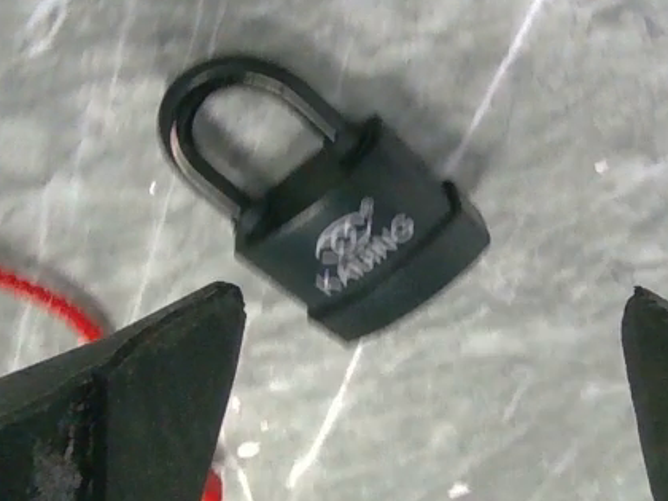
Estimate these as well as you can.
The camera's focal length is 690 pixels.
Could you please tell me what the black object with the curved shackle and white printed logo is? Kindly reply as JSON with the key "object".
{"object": "padlock"}
Depth to the black padlock at [344, 220], please. Answer in cm. Just the number.
18.0
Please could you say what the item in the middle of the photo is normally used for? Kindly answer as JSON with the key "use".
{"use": "securing things such as gates, lockers or chains so they cannot be opened without unlocking it"}
Determine the distance from the black padlock at [344, 220] to the surface at [355, 236]. Answer in cm. Just the number.
0.6
Give the depth of the surface at [253, 417] relative to the camera. Answer in cm. Just the number.
26.9
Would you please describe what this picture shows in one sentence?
A black padlock with a white logo lies on a scuffed grey surface, with dark gripper fingers at the lower edges and part of a red cord-like item at the left.
